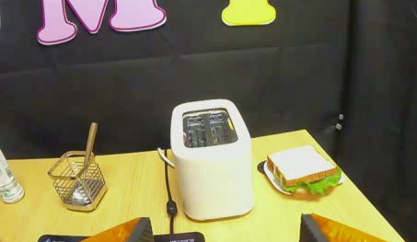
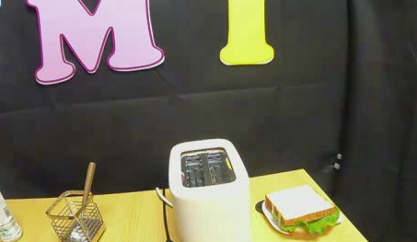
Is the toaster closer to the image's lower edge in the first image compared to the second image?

no

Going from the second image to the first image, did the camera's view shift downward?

yes

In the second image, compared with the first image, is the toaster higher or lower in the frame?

lower

